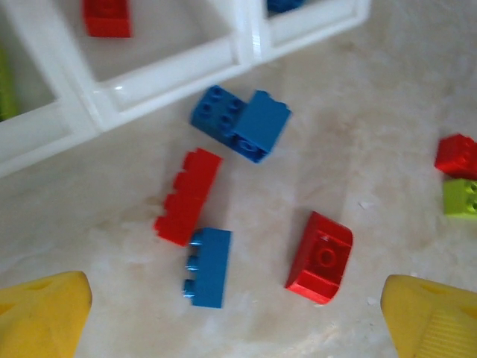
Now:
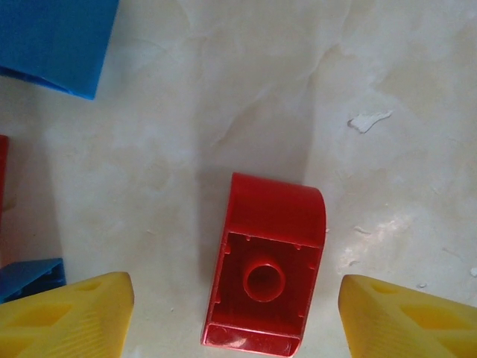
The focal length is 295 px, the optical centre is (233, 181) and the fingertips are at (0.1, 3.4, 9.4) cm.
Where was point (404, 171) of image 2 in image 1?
[380, 231]
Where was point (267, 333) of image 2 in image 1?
[325, 280]
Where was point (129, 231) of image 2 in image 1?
[258, 228]
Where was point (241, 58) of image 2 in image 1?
[320, 165]
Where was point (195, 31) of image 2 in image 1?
[304, 148]
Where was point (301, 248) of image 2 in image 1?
[343, 246]
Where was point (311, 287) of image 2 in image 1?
[345, 264]
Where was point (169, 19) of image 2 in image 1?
[294, 140]
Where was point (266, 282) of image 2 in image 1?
[326, 258]
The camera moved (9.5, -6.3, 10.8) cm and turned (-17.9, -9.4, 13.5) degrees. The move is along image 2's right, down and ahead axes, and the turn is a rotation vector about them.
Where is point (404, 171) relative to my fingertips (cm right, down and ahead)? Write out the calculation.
Match in image 1: (380, 231)
Lens distortion: small
Corrected for the turn = (380, 231) rotated by (17.9, 9.4, -13.5) degrees = (447, 93)
Disparity in y = 93 − 171 = -78 px
Pixels from centre = 93 − 181 = -88 px
Depth = (focal length × move down − pixels from centre × move ahead) ÷ disparity = (295 × (-6.3) − (-88) × 10.8) ÷ (-78) = (-1858.5 − (-950.4)) ÷ (-78) = -908.1 ÷ (-78) = 11.6 cm
Right of the camera = (x − centre x) × depth ÷ focal length = (404 − 233) × 11.6 ÷ 295 = 6.7 cm
Down from the camera = (y − centre y) × depth ÷ focal length = (171 − 181) × 11.6 ÷ 295 = -0.4 cm
From the fingertips = (right, down, depth) − fingertips = (6.7, -0.4, 11.6) − (0.1, 3.4, 9.4) = (6.6, -3.8, 2.2) cm
Between the fingers? no
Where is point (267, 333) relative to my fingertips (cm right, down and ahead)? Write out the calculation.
Match in image 1: (325, 280)
Lens distortion: small
Corrected for the turn = (325, 280) rotated by (17.9, 9.4, -13.5) degrees = (387, 158)
Disparity in y = 158 − 333 = -175 px
Pixels from centre = 158 − 181 = -23 px
Depth = (focal length × move down − pixels from centre × move ahead) ÷ disparity = (295 × (-6.3) − (-23) × 10.8) ÷ (-175) = (-1858.5 − (-248.4)) ÷ (-175) = -1610.1 ÷ (-175) = 9.2 cm
Right of the camera = (x − centre x) × depth ÷ focal length = (267 − 233) × 9.2 ÷ 295 = 1.1 cm
Down from the camera = (y − centre y) × depth ÷ focal length = (333 − 181) × 9.2 ÷ 295 = 4.7 cm
From the fingertips = (right, down, depth) − fingertips = (1.1, 4.7, 9.2) − (0.1, 3.4, 9.4) = (1.0, 1.3, -0.2) cm
Between the fingers? maybe
